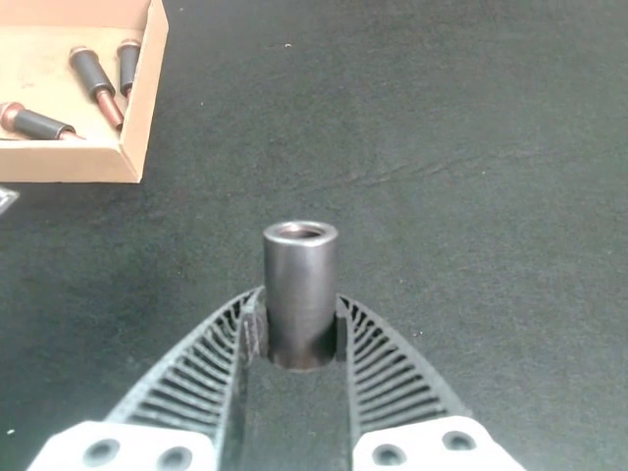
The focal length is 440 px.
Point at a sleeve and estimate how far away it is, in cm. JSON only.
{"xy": [301, 288], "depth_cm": 11.4}
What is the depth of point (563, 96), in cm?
36.2
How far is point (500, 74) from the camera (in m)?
0.37
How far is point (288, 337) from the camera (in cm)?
11.8
